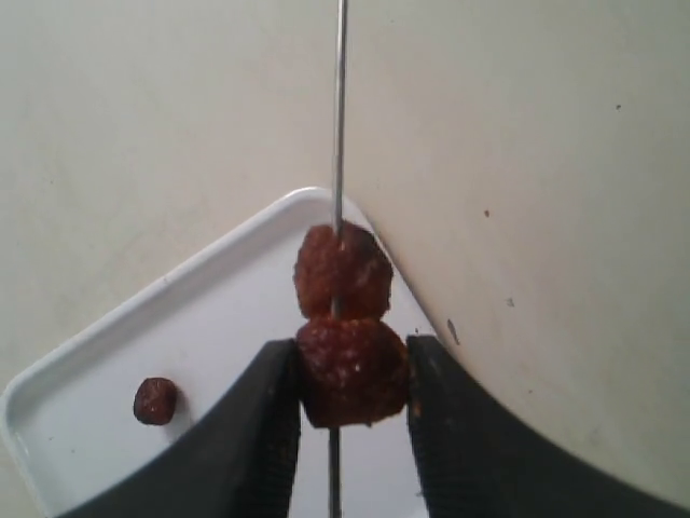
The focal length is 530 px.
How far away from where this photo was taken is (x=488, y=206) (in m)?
0.27

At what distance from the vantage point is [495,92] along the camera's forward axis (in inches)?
10.67

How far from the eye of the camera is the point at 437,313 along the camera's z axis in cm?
27.8

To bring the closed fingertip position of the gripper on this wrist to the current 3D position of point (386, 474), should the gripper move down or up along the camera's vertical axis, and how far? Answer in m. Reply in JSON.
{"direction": "down", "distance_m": 0.095}

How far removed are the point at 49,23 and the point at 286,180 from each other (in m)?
0.18

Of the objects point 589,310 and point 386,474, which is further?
point 386,474

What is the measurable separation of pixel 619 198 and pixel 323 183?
0.15 meters

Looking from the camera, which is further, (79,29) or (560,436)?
(79,29)

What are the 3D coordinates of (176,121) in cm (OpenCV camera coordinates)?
(-9.7, -6.6, 31.1)

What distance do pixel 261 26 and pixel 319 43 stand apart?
3.6cm

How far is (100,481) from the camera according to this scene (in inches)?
12.71

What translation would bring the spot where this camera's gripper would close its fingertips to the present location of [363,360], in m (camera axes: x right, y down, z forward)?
(0.003, -0.005, -0.009)

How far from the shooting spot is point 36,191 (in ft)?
1.09

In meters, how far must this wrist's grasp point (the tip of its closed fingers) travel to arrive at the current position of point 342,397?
0.01

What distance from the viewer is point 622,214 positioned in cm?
25.9

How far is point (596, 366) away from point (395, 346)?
18.7 cm

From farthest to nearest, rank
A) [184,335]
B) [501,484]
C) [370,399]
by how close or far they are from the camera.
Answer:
[184,335] > [370,399] > [501,484]

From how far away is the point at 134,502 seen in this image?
0.06 m

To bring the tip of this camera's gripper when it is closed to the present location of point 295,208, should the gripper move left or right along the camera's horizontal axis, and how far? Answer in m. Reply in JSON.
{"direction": "left", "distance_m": 0.027}

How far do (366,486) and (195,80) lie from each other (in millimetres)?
245

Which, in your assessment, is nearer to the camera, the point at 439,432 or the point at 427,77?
the point at 439,432

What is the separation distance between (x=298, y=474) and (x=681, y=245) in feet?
0.75

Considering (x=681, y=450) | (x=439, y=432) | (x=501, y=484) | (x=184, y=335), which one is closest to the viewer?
(x=501, y=484)

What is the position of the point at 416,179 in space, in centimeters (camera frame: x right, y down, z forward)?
(3.9, -2.9, 28.0)

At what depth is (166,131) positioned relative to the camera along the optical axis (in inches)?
12.31

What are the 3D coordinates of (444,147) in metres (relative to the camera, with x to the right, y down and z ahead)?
(0.053, -0.046, 0.277)

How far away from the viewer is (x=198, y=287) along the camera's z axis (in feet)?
1.01
